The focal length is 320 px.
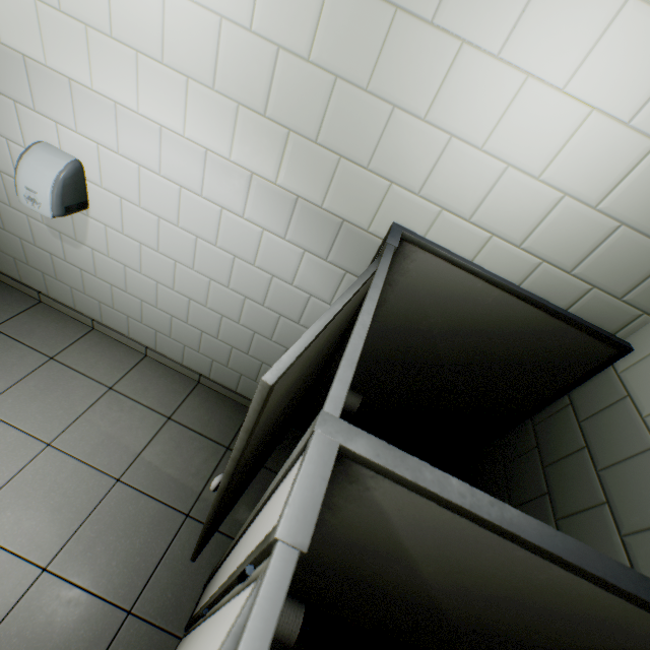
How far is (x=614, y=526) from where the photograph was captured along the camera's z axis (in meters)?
1.19

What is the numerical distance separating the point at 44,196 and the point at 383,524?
7.53ft

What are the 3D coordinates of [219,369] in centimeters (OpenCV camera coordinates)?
(-84, 35, 260)

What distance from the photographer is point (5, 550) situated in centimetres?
171

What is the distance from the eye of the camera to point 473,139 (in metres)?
1.25

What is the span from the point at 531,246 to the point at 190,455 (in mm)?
2451

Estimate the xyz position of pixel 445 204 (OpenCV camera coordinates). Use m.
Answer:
(0.52, -0.52, 1.41)

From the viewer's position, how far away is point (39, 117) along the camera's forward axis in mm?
1754

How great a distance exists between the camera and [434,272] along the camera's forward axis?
4.92 feet

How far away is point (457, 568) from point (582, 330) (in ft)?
3.97

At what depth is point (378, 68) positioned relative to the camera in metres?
1.21

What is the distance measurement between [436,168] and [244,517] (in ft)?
7.73

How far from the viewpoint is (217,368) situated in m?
2.60

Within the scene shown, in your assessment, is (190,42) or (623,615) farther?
(190,42)

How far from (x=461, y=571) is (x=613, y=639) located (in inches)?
14.2

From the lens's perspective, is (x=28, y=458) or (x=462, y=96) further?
(x=28, y=458)

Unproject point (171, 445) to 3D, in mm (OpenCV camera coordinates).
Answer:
(-1111, 869, 2348)

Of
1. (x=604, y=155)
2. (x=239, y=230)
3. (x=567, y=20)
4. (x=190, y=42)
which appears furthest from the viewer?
(x=239, y=230)

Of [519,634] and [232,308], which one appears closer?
[519,634]

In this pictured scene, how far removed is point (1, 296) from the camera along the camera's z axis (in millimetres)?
2668

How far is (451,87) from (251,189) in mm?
963

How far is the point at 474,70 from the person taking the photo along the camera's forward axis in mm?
1136

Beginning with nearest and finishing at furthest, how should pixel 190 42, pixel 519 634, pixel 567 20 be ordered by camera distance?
1. pixel 519 634
2. pixel 567 20
3. pixel 190 42
